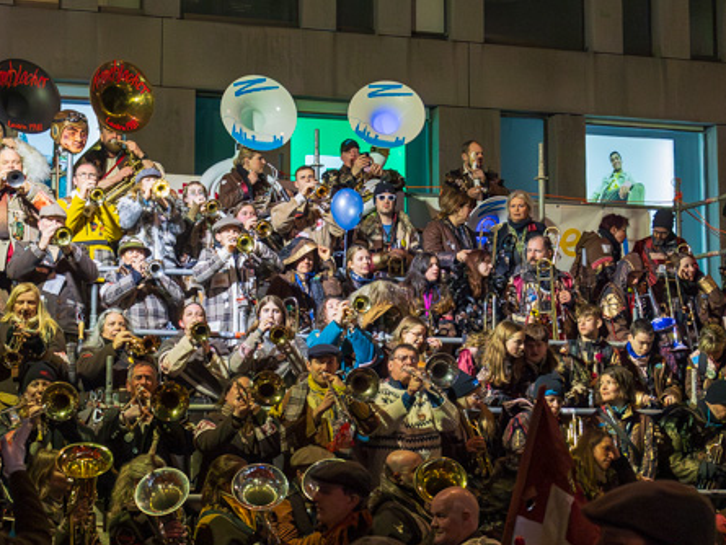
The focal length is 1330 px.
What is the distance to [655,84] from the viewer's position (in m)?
23.4

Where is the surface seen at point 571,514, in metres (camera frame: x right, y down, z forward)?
(0.91, 1.06, 5.86)

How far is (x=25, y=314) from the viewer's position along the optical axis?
37.4ft

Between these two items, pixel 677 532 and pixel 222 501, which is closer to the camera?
pixel 677 532

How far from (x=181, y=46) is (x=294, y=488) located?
40.9 ft

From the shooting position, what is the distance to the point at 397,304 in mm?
13046

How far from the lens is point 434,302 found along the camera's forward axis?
13.8 meters

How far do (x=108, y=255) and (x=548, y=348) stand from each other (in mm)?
4385

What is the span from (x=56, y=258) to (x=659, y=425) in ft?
19.4

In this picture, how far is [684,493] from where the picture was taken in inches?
129

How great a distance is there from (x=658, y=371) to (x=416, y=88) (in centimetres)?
948

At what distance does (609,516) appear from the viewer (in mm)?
3234

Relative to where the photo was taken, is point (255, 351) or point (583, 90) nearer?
point (255, 351)

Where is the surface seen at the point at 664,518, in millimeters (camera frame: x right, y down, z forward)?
(708, 580, 3182)

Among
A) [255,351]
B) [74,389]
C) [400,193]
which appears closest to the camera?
[74,389]

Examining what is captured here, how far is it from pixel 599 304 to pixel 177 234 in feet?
14.9

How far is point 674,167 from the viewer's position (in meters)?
23.9

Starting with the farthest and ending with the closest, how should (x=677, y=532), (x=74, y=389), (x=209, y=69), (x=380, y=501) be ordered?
1. (x=209, y=69)
2. (x=74, y=389)
3. (x=380, y=501)
4. (x=677, y=532)

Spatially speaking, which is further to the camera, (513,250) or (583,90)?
(583,90)

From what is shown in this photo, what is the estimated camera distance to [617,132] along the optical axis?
23.6 meters

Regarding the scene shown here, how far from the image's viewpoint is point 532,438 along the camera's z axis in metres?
6.02

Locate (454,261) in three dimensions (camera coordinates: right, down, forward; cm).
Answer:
(97, -11, 1442)

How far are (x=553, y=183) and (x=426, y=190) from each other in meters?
2.70
